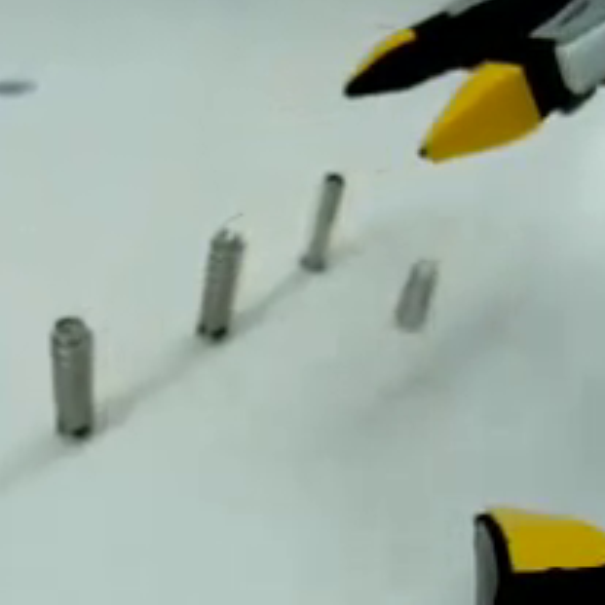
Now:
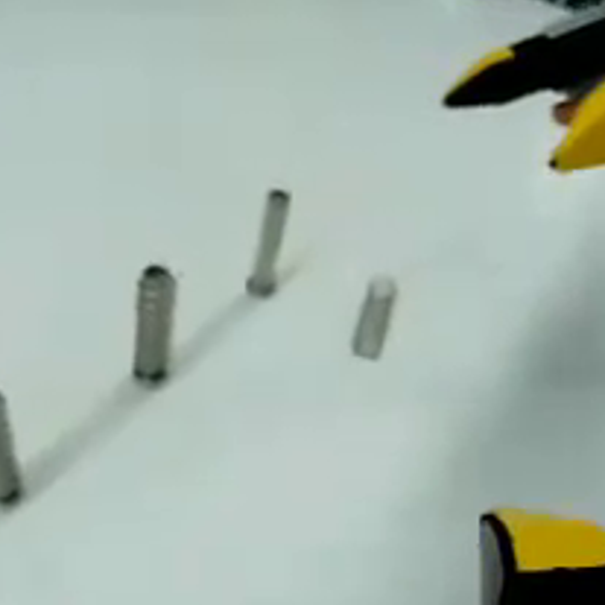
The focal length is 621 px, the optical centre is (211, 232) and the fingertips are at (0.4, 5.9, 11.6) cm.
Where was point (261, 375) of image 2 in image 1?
[313, 343]
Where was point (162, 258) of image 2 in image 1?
[232, 223]
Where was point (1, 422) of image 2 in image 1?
[85, 355]
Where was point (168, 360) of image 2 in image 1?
[230, 320]
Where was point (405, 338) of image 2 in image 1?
[445, 316]
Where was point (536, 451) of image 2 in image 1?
[561, 426]
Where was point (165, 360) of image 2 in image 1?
[227, 319]
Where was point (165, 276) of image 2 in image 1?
[233, 240]
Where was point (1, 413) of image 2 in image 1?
[86, 347]
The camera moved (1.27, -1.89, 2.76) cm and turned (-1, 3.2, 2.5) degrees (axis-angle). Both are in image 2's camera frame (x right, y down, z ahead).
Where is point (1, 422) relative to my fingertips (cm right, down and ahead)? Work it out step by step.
In image 1: (85, 355)
Lens distortion: too large to triangulate
Depth ≈ 18.3 cm
Right of the camera ≈ -6.7 cm
Down from the camera ≈ 6.0 cm
From the fingertips = (right, down, depth) - fingertips = (-6.7, 6.0, 18.3) - (0.4, 5.9, 11.6) = (-7.1, 0.1, 6.7) cm
If I closed now, would that point be between the fingertips? no
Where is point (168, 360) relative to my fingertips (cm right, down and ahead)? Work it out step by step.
In image 1: (230, 320)
Lens distortion: small
Without the rotation = (230, 320) rotated by (1, -3.2, -2.5) degrees = (199, 309)
Disparity in y = 309 - 360 = -51 px
Pixels from centre = 309 - 232 = 77 px
Depth = (focal length × move down - pixels from centre × move ahead) / disparity = (621 × (-1.89) - 77 × 2.76) / (-51) = (-1173.69 - 212.52) / (-51) = -1386.21 / (-51) = 27.2 cm
Right of the camera = (x - centre x) × depth / focal length = (168 - 211) × 27.2 / 621 = -1.9 cm
Down from the camera = (y - centre y) × depth / focal length = (360 - 232) × 27.2 / 621 = 5.6 cm
From the fingertips = (right, down, depth) - fingertips = (-1.9, 5.6, 27.2) - (0.4, 5.9, 11.6) = (-2.3, -0.3, 15.6) cm
If I closed now, would that point be between the fingertips? no
